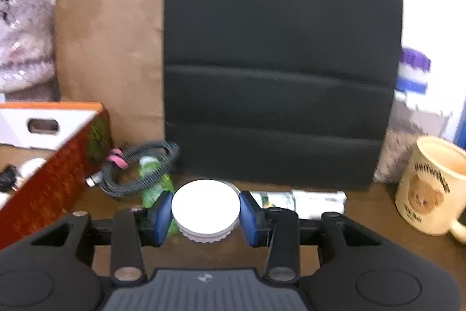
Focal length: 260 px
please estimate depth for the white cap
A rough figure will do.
11 centimeters
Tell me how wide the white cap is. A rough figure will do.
3 centimeters
